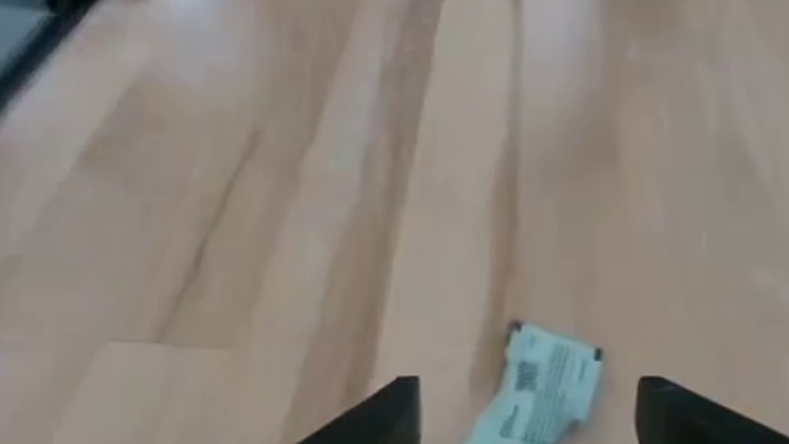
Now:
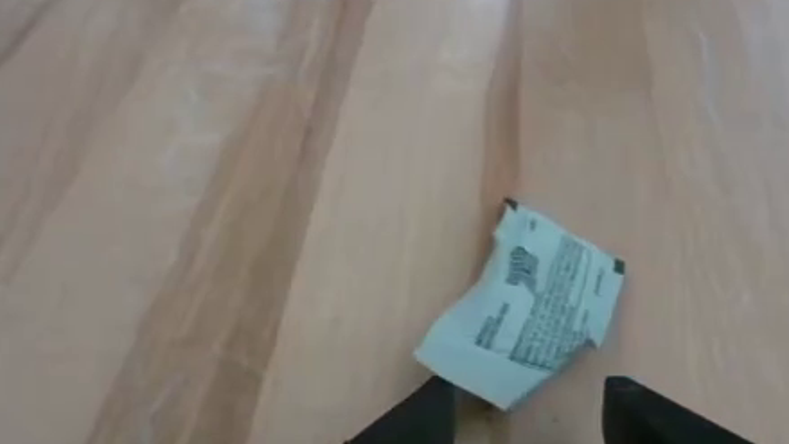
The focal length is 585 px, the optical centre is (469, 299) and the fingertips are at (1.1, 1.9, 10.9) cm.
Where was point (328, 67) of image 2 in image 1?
[389, 200]
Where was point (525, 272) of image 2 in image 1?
[528, 379]
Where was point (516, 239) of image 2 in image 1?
[521, 355]
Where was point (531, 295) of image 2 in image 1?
[533, 395]
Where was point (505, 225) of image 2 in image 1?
[513, 345]
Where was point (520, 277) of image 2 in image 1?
[525, 384]
